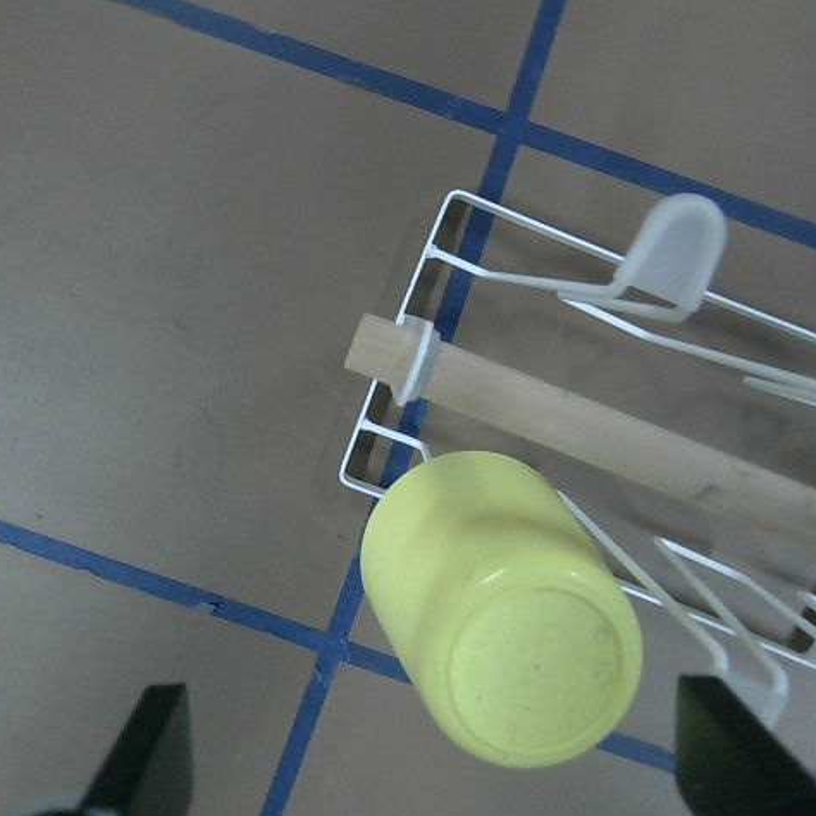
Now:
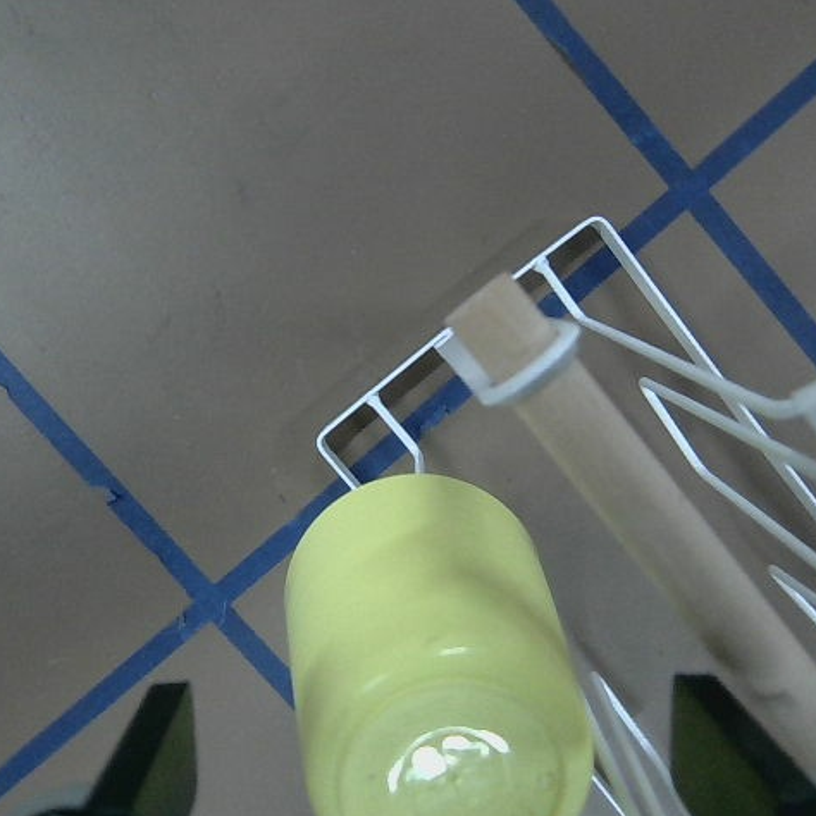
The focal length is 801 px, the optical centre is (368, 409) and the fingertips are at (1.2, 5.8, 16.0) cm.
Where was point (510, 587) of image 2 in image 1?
[514, 514]
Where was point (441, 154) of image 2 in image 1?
[311, 210]
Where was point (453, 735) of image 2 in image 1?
[519, 637]
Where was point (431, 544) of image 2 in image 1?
[445, 512]
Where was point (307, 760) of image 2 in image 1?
[430, 707]
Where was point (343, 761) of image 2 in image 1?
[451, 694]
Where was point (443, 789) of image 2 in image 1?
[534, 680]
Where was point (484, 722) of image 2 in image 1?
[534, 616]
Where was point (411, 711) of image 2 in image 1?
[479, 635]
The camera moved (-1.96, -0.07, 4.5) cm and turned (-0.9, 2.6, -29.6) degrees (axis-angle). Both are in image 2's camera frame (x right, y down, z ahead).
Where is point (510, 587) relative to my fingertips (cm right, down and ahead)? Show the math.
Match in image 1: (514, 514)
Lens distortion: small
With the camera's turn undone = (514, 514) rotated by (0.9, -2.6, 29.6) degrees = (411, 550)
Shift in x = 411 − 510 = -99 px
Pixels from centre = 411 − 368 = 43 px
Depth = (focal length × move right − pixels from centre × move ahead) / shift = (801 × (-1.96) − 43 × 4.5) / (-99) = (-1569.96 − 193.5) / (-99) = -1763.46 / (-99) = 17.8 cm
Right of the camera = (x − centre x) × depth / focal length = (510 − 368) × 17.8 / 801 = 3.2 cm
Down from the camera = (y − centre y) × depth / focal length = (587 − 409) × 17.8 / 801 = 4.0 cm
From the fingertips = (right, down, depth) − fingertips = (3.2, 4.0, 17.8) − (1.2, 5.8, 16.0) = (2.0, -1.8, 1.8) cm
Is that point where the fingertips would close? no
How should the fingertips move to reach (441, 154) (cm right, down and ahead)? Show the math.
Match in image 1: (311, 210)
Lens distortion: small
With the camera's turn undone = (311, 210) rotated by (0.9, -2.6, 29.6) degrees = (385, 185)
Shift in x = 385 − 441 = -56 px
Pixels from centre = 385 − 368 = 17 px
Depth = (focal length × move right − pixels from centre × move ahead) / shift = (801 × (-1.96) − 17 × 4.5) / (-56) = (-1569.96 − 76.5) / (-56) = -1646.46 / (-56) = 29.4 cm
Right of the camera = (x − centre x) × depth / focal length = (441 − 368) × 29.4 / 801 = 2.7 cm
Down from the camera = (y − centre y) × depth / focal length = (154 − 409) × 29.4 / 801 = -9.4 cm
From the fingertips = (right, down, depth) − fingertips = (2.7, -9.4, 29.4) − (1.2, 5.8, 16.0) = (1.5, -15.2, 13.4) cm
Is that point where the fingertips would close? no
